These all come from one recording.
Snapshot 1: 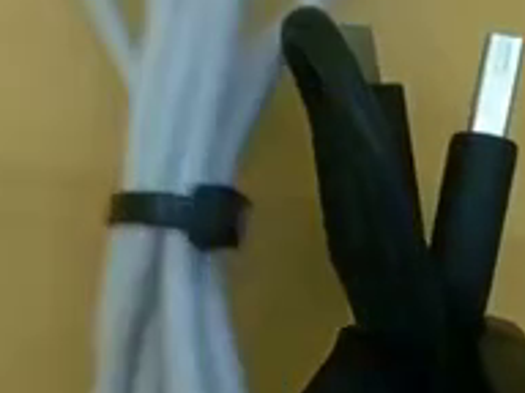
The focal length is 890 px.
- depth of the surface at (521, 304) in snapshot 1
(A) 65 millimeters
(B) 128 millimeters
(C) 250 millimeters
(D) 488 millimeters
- B
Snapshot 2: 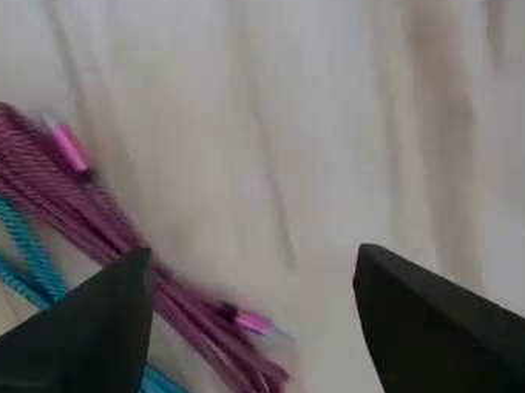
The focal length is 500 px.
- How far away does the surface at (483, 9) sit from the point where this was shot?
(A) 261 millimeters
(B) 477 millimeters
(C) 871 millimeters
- A
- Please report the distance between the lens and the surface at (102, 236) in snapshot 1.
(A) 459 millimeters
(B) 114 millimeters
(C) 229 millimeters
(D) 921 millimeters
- B
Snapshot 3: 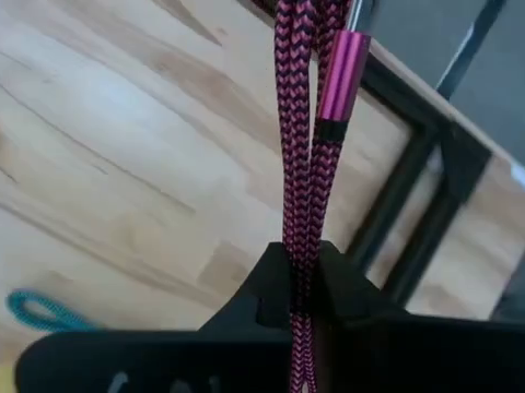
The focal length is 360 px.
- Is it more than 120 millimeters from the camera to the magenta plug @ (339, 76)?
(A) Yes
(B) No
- B
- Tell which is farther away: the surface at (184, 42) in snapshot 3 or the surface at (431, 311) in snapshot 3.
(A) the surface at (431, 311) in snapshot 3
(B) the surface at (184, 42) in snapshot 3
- A
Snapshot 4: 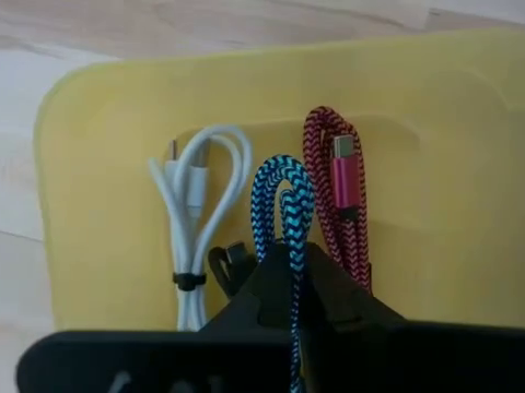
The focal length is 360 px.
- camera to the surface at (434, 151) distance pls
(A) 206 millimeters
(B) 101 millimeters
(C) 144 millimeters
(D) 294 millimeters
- C
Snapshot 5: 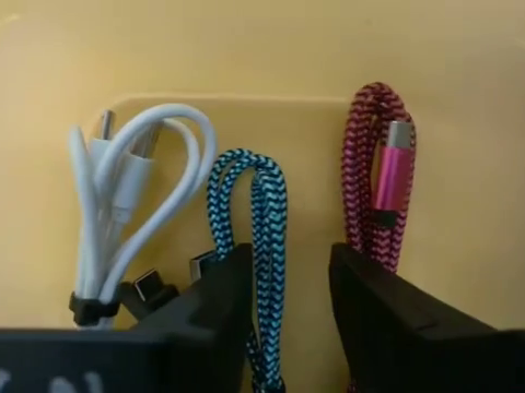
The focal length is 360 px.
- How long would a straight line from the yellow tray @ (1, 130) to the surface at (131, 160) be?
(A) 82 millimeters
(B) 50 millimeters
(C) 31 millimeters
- B
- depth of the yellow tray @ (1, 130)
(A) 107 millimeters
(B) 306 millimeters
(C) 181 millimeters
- A
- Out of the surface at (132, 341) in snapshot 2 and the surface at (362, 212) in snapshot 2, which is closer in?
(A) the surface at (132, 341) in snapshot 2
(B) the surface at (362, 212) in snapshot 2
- A
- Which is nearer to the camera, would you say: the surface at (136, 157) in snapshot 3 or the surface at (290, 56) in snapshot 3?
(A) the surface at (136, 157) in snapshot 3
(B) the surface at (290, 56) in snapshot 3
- B
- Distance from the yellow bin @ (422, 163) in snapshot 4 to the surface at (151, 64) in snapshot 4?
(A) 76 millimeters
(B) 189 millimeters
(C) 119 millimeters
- C
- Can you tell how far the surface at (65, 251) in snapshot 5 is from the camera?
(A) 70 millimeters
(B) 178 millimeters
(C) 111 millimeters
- C
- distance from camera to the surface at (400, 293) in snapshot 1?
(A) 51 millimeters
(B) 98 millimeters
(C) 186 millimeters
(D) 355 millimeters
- B
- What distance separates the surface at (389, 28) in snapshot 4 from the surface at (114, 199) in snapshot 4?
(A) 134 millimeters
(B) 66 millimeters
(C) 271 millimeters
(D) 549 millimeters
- A
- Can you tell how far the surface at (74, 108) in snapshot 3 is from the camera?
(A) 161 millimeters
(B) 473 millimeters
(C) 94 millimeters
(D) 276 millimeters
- D
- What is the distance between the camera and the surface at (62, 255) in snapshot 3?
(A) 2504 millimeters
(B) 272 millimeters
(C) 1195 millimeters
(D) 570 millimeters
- B
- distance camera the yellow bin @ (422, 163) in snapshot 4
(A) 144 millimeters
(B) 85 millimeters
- A
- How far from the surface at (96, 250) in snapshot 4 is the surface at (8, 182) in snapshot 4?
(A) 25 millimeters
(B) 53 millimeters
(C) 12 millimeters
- B
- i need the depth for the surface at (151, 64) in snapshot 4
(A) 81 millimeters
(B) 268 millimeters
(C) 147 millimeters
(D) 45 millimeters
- C
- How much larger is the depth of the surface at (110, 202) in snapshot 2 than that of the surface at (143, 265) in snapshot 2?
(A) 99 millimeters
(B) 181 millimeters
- A
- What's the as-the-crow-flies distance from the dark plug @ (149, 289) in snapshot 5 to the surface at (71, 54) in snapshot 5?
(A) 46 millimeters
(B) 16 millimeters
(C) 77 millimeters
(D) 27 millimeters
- C
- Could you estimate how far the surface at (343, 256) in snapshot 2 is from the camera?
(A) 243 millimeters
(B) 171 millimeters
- A
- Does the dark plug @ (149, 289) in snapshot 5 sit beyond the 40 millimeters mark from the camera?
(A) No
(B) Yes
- B
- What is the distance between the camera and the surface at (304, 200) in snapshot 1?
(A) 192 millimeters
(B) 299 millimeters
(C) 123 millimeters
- C
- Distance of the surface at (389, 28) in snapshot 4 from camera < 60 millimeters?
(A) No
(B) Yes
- A
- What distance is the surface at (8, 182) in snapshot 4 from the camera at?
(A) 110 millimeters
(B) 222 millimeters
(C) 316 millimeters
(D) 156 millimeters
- D
